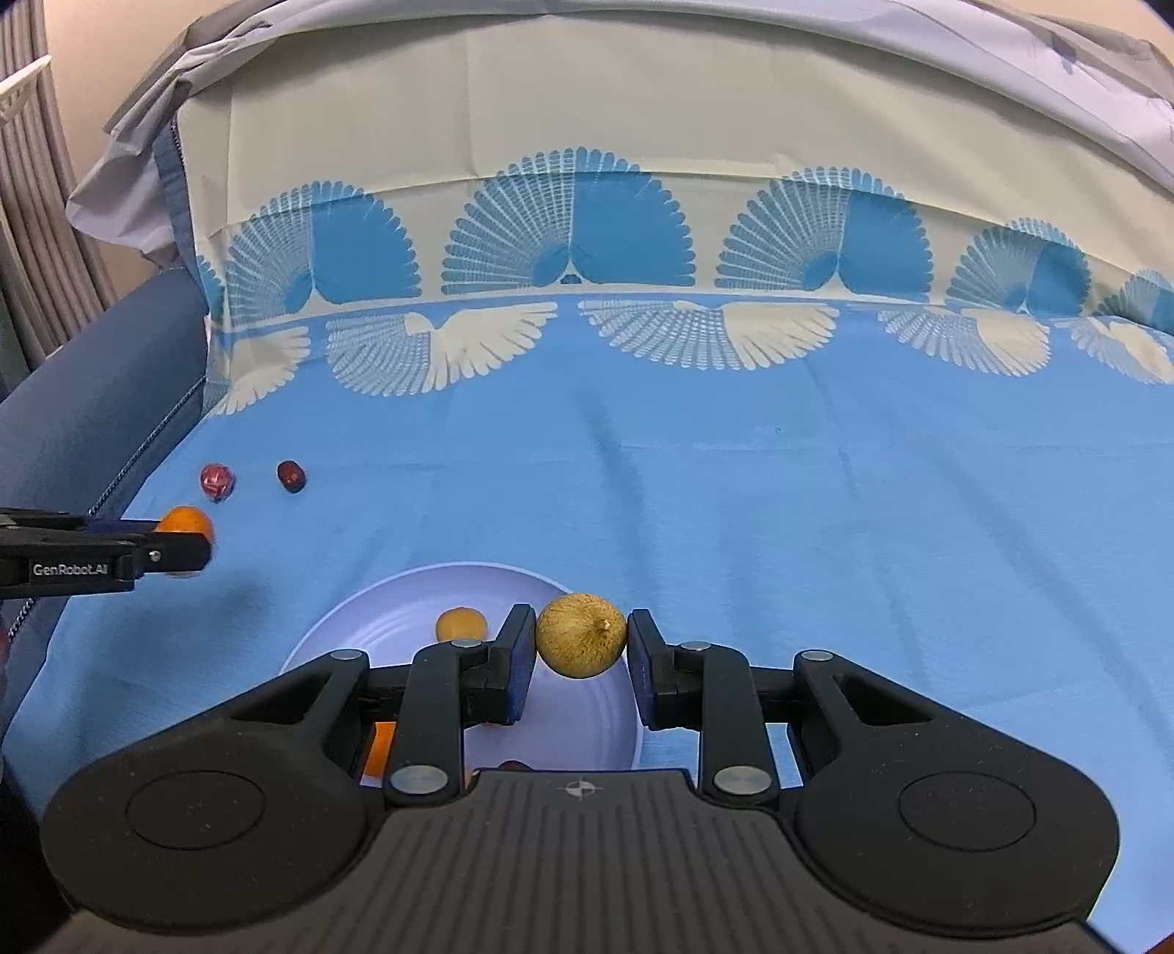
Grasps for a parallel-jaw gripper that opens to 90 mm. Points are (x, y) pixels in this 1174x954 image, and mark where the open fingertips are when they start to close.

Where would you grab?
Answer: [[200, 506], [244, 472]]

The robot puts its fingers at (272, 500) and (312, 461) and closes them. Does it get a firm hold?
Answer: Yes

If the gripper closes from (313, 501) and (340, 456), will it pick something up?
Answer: No

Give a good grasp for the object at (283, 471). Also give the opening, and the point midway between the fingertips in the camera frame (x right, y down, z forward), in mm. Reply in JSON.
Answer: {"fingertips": [[275, 495], [309, 465]], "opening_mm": 41, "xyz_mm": [-249, -11, 421]}

